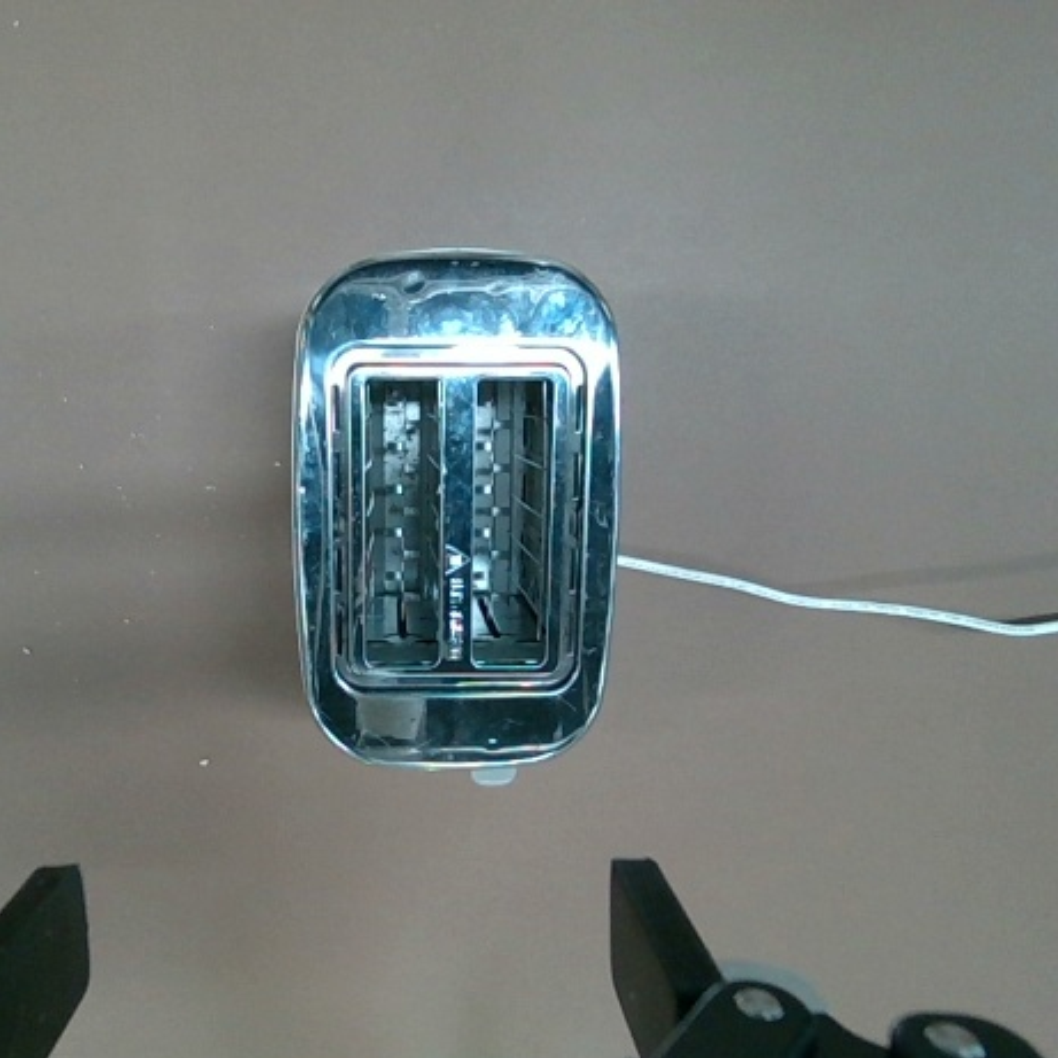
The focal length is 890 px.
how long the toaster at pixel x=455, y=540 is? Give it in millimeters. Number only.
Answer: 244
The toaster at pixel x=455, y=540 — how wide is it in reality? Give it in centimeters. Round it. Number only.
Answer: 15
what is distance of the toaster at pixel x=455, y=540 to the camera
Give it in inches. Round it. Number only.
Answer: 17
